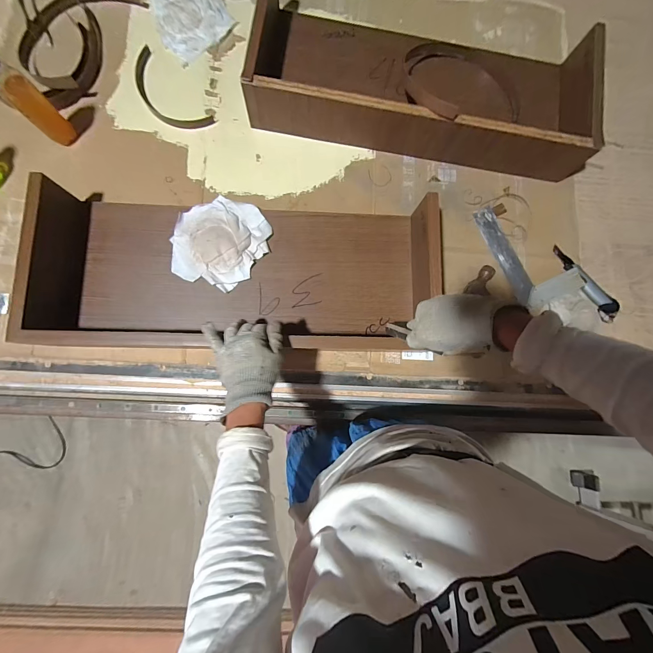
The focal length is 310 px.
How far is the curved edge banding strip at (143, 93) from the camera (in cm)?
66.5
